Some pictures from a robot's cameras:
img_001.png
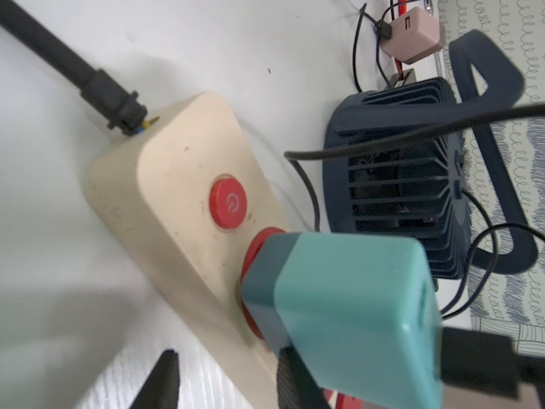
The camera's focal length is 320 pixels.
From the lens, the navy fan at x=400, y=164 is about 0.198 metres away.
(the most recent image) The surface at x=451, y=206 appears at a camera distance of 0.212 metres.
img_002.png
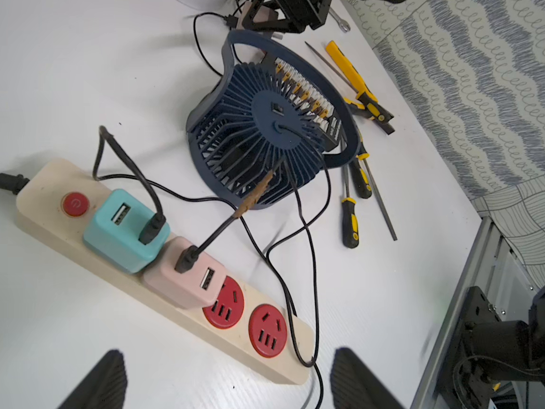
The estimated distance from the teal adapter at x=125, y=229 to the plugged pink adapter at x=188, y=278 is 0.045 metres.
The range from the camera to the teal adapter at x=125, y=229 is 0.169 metres.
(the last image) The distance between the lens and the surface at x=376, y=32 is 0.677 metres.
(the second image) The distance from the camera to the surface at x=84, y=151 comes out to 0.242 metres.
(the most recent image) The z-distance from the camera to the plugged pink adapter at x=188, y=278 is 0.185 metres.
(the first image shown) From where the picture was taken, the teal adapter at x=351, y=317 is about 0.076 metres away.
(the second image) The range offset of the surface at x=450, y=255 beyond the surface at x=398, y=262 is 0.094 metres.
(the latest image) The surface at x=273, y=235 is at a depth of 0.338 metres.
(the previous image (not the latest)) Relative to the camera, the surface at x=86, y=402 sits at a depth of 0.089 metres.
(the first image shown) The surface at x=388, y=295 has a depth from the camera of 0.074 metres.
